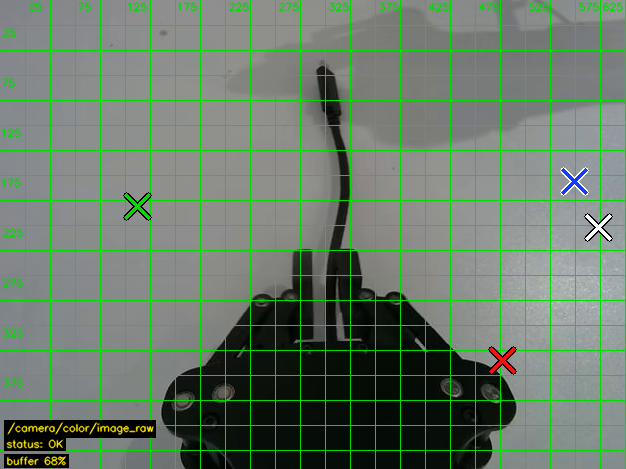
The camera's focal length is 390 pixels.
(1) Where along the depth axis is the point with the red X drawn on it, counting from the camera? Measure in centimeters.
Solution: 15.5
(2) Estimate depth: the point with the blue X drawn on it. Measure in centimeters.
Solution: 19.5
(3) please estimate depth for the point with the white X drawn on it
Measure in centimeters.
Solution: 18.2
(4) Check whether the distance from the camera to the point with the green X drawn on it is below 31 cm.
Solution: yes
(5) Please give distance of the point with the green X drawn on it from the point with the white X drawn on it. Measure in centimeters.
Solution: 22.2
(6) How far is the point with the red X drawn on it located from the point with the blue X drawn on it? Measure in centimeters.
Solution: 10.5
